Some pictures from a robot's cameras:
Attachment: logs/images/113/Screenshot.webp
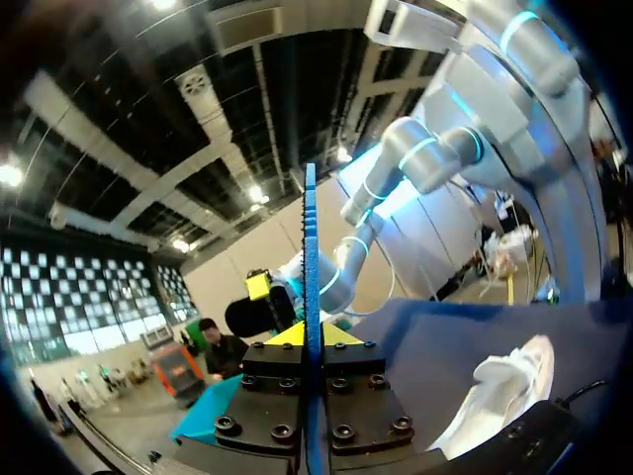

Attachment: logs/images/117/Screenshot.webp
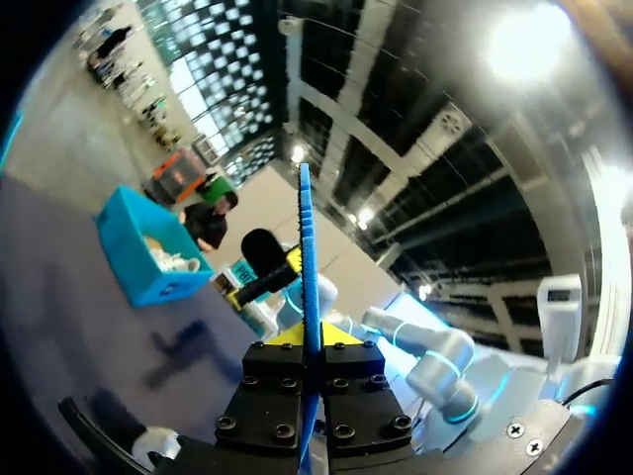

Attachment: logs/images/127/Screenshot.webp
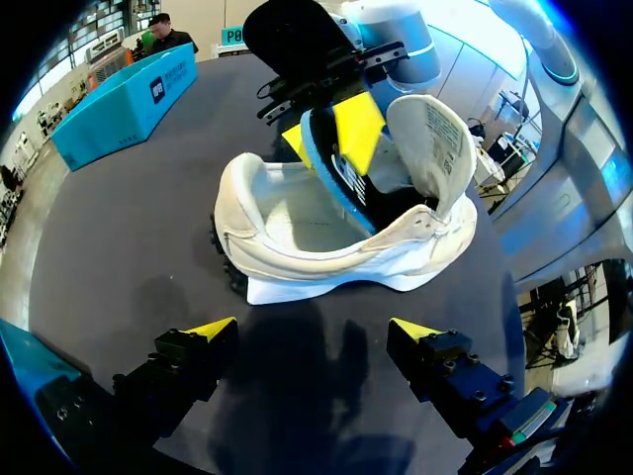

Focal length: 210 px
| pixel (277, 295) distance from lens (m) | 0.17 |
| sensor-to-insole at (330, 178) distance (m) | 0.09 |
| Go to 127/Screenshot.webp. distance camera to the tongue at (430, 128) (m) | 0.10 |
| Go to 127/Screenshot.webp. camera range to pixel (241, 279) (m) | 0.19 |
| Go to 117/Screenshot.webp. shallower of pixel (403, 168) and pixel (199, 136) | pixel (199, 136) |
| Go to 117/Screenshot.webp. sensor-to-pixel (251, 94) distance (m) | 5.89 |
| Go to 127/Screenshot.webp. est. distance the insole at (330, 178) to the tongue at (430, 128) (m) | 0.07 |
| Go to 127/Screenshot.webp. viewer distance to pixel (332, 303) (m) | 0.19 |
